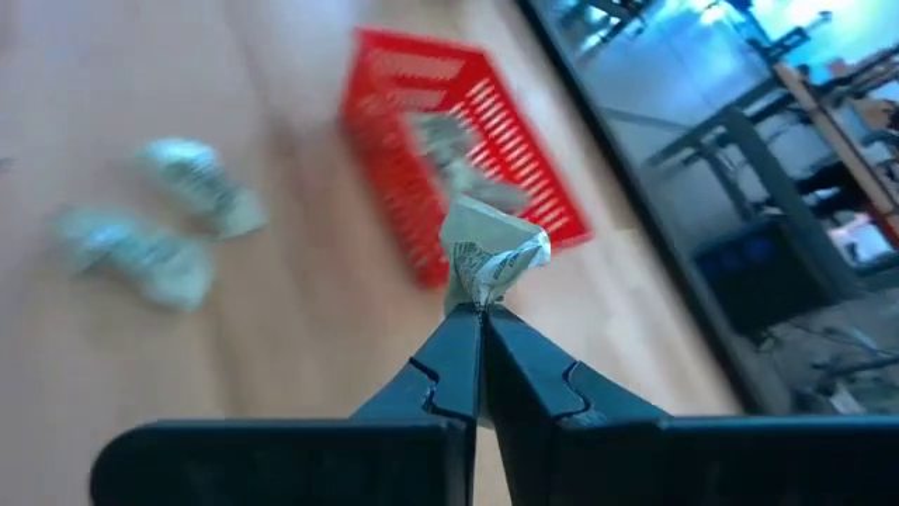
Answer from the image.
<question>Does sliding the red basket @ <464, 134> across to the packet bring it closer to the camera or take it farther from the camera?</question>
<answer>Closer.</answer>
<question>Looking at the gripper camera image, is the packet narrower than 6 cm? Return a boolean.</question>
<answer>True</answer>
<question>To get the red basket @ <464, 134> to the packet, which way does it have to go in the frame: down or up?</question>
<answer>Down.</answer>
